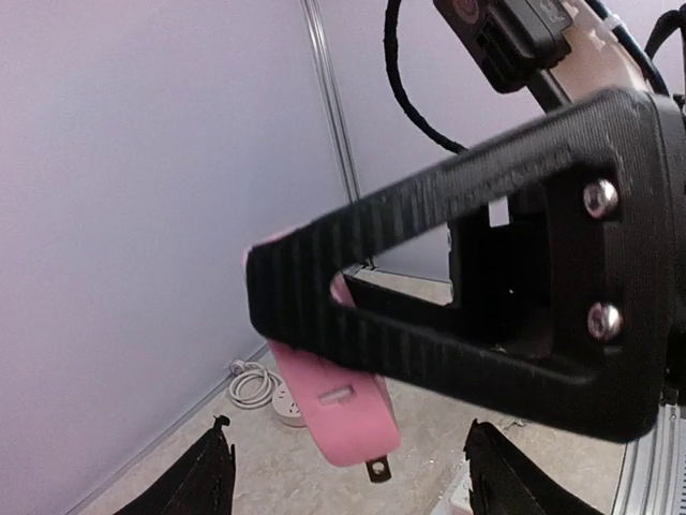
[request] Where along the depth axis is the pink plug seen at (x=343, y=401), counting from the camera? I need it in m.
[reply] 0.077
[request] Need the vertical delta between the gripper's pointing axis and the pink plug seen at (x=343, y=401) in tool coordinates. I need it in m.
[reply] up 0.025
